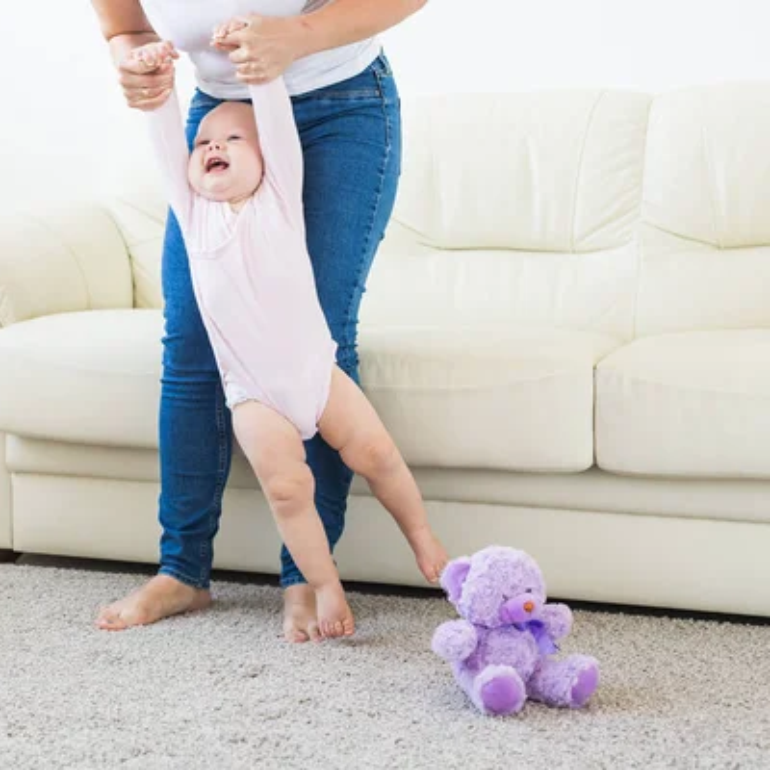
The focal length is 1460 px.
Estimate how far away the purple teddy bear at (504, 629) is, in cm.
164.8
